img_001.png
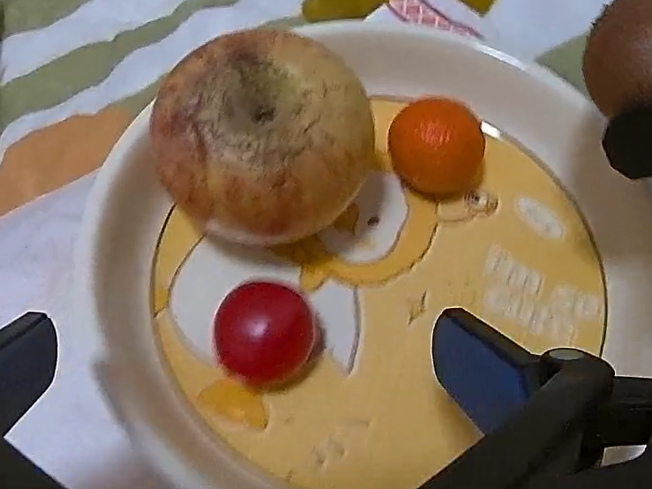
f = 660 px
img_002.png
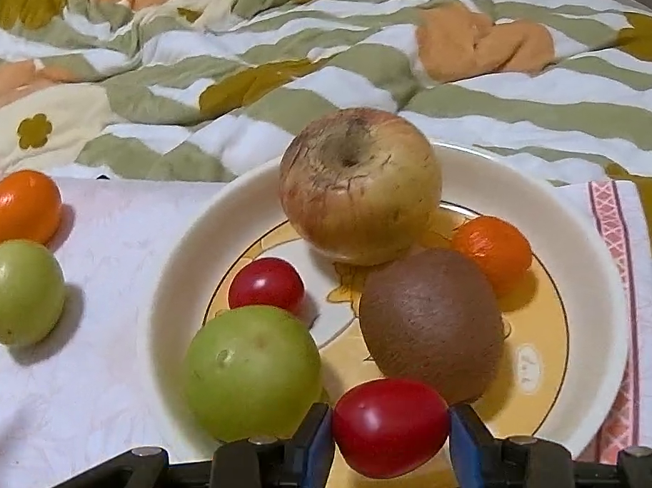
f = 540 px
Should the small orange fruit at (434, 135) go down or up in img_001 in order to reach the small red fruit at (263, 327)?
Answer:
down
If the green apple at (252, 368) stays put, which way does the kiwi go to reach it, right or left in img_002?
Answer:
left
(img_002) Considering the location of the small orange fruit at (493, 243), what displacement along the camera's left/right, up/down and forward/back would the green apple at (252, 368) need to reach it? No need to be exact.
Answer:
right: 9 cm; up: 5 cm; forward: 5 cm
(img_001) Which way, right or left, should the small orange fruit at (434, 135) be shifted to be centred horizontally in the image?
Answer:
left
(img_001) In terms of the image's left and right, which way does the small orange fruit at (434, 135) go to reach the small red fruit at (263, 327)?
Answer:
left
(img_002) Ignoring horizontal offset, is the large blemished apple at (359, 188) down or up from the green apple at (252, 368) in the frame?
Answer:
up
